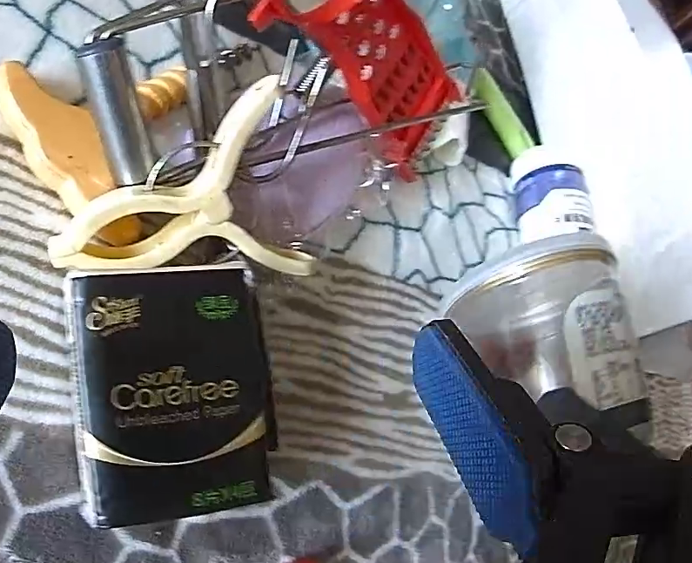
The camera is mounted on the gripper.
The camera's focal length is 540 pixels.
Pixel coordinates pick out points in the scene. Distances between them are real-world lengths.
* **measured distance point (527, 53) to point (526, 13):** 0.041 metres
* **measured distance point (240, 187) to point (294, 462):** 0.104 metres
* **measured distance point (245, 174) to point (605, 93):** 0.270 metres
